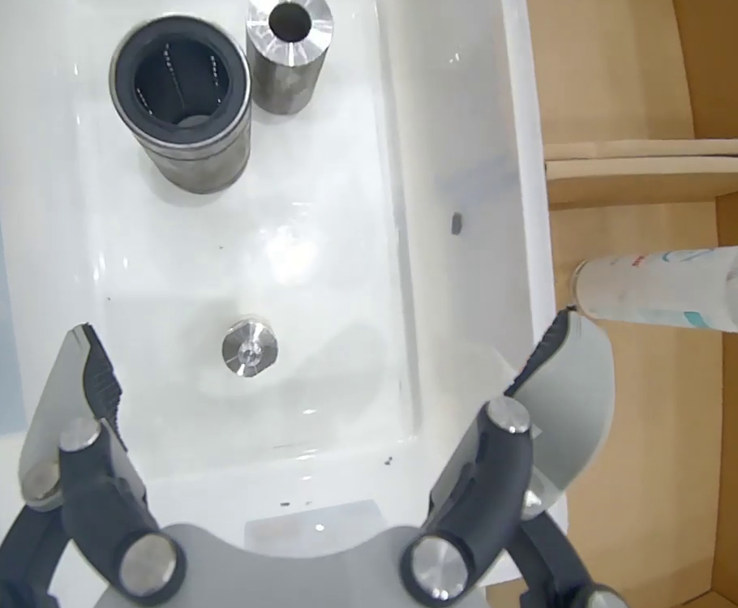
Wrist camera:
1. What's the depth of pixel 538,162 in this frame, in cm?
14.2 centimeters.
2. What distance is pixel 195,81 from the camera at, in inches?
6.4 inches.
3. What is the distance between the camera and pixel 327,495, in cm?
22.9 centimeters.
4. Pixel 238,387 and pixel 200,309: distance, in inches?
1.9 inches.
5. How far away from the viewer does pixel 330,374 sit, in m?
0.226 meters.
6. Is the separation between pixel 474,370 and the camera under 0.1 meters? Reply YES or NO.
NO.
